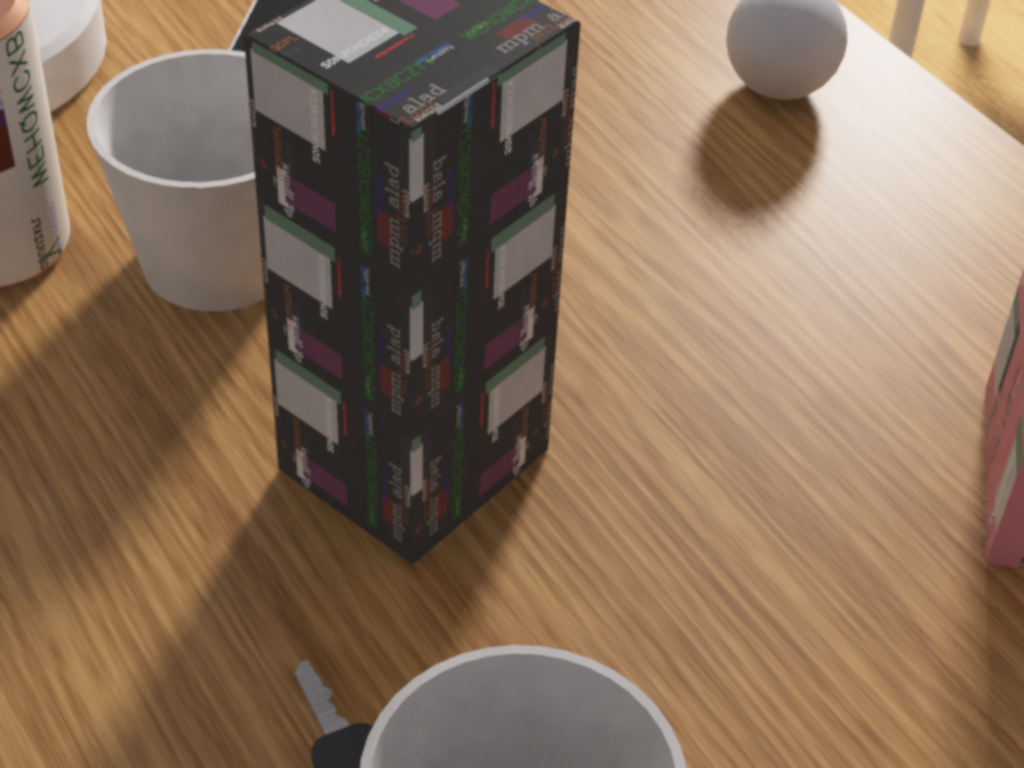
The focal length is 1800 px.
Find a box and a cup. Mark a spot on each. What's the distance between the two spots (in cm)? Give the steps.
Box: at (412, 248), depth ~ 54.3 cm
Cup: at (185, 142), depth ~ 75.8 cm
Offset in the image plane ~ 12.3 cm
Depth offset = 75.8 - 54.3 = 21.5 cm
Straight-line distance = sqrt(offset in the image plane**2 + depth offset**2) = sqrt(12.3**2 + 21.5**2) = 24.8 cm
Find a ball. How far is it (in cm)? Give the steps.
Location: (786, 45)
Edge pixels: (727, 49), (846, 49)
Apparent size = 846 - 727 = 119 px
Actual size ~ 5.5 cm
Depth = focal length * actual size / apparent size = 1800 * 5.5 / 119 = 83.2 cm
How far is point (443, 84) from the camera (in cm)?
52.8
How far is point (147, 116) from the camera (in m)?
0.742
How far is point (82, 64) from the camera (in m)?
0.832
